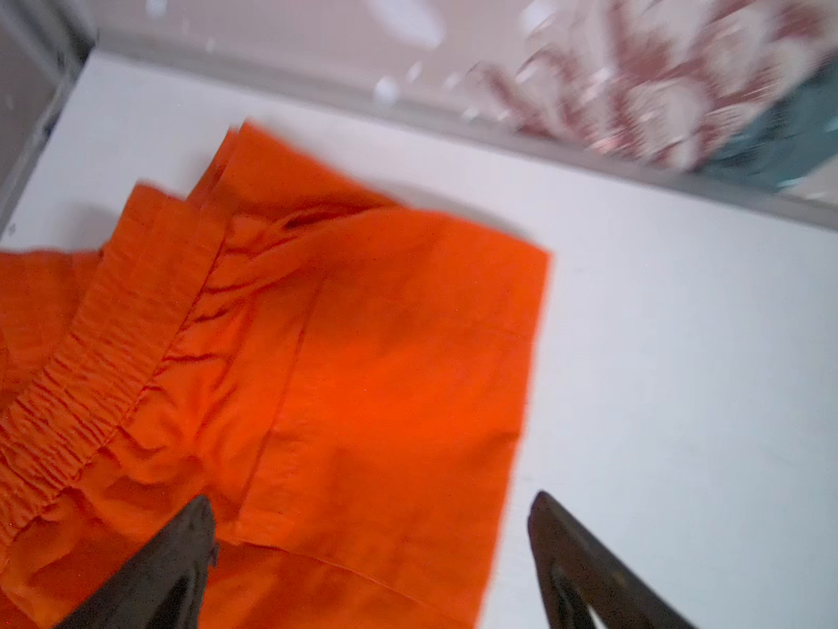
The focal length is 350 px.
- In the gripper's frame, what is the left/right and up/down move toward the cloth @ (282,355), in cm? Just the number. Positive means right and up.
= -5, -3
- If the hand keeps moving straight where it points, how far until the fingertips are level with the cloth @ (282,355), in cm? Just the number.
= 11
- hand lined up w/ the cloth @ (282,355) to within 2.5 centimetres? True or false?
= false
